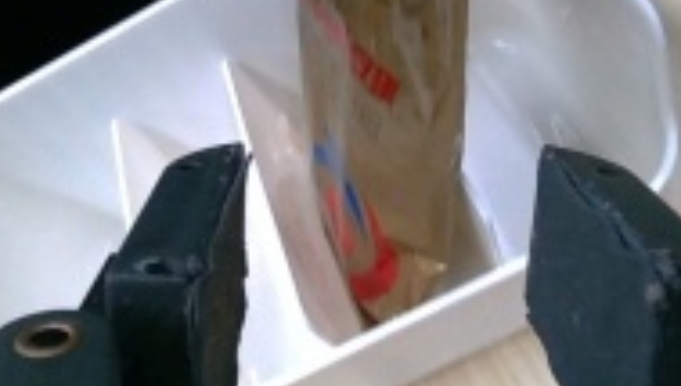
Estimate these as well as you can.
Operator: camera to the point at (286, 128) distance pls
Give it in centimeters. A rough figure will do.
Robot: Around 31 cm.
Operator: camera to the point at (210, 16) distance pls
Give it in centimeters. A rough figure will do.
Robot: Around 29 cm.
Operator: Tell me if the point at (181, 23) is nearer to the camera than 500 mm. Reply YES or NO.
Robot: YES.
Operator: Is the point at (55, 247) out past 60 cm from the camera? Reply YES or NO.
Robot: NO.
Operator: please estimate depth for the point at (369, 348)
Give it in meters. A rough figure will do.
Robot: Around 0.22 m.
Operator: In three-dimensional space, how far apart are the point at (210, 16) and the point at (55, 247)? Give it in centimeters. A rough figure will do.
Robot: Around 12 cm.
